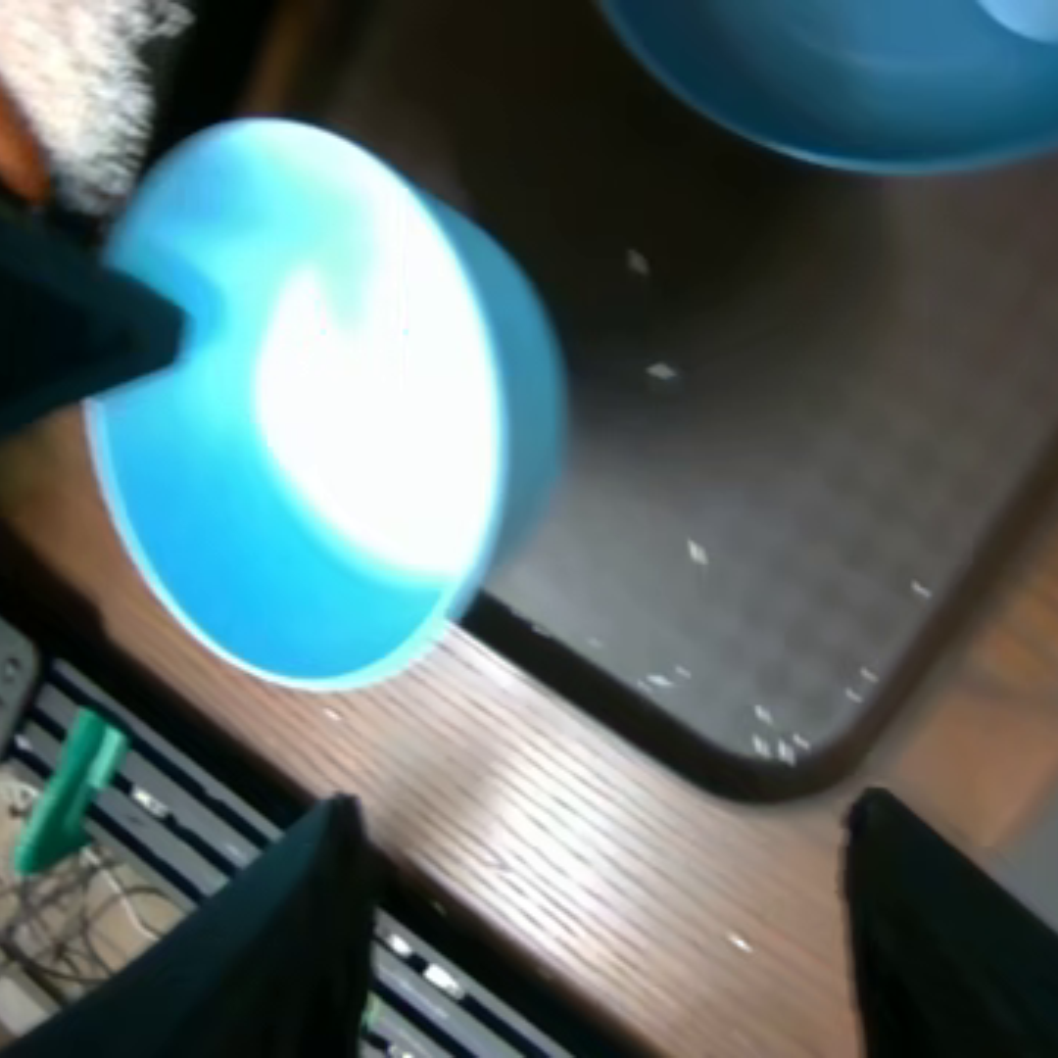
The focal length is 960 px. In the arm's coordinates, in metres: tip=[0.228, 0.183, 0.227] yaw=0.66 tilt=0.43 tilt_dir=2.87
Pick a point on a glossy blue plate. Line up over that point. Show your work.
Glossy blue plate: pixel (880, 86)
Where the gripper would land: (775, 570)
Gap right in the picture ≈ 0.029 m
Gap up in the picture ≈ 0.152 m
Picture right, in the arm's axes = (cos(yaw), sin(yaw)) = (cos(0.66), sin(0.66)) = (0.790, 0.613)
Picture up, in the arm's axes = (-sin(yaw), cos(yaw)) = (-0.613, 0.790)
Move = gap right · picture right + gap up · picture up = 0.029 · (0.790, 0.613) + 0.152 · (-0.613, 0.790) = (-0.070, 0.138) m
New position = tip + move = (0.228, 0.183) + (-0.070, 0.138) = (0.158, 0.321) m
Distance to move = √((-0.070)² + 0.138²) = 0.155 m
Lined up already (within 0.02 m)? 0.155 ≥ 0.02, so no
